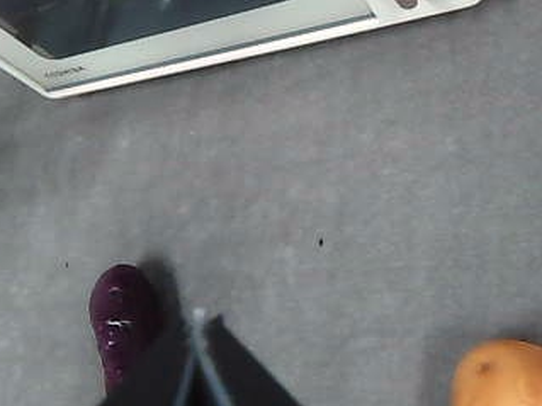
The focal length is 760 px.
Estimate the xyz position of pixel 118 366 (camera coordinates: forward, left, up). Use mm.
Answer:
(481, 97, -104)

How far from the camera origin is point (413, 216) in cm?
46.2

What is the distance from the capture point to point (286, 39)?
51.7cm

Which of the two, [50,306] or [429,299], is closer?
[429,299]

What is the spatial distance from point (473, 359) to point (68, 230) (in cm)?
34.6

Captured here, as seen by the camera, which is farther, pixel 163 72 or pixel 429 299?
pixel 163 72

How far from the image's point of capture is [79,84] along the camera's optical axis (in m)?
0.607

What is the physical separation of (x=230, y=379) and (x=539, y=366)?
0.929ft

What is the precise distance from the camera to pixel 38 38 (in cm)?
55.9

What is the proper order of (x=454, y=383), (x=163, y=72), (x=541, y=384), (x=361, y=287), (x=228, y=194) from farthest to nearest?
(x=163, y=72), (x=228, y=194), (x=361, y=287), (x=454, y=383), (x=541, y=384)

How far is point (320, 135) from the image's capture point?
20.37 inches

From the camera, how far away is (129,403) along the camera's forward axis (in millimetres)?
96

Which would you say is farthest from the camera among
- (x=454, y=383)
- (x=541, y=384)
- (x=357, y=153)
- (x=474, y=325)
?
(x=357, y=153)

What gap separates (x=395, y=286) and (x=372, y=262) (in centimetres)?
2.1

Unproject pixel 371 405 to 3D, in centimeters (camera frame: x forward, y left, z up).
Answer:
(43.2, -5.5, -11.1)

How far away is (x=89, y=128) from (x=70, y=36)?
103mm

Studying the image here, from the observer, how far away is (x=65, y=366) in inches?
21.61

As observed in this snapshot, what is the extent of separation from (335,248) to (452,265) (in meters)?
0.073

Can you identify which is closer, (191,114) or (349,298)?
(349,298)

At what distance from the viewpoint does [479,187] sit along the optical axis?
0.449 metres

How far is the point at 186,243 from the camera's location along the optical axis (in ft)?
1.765

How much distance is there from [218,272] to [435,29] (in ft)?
0.699

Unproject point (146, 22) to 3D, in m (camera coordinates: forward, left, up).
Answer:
(0.523, 0.086, 0.125)
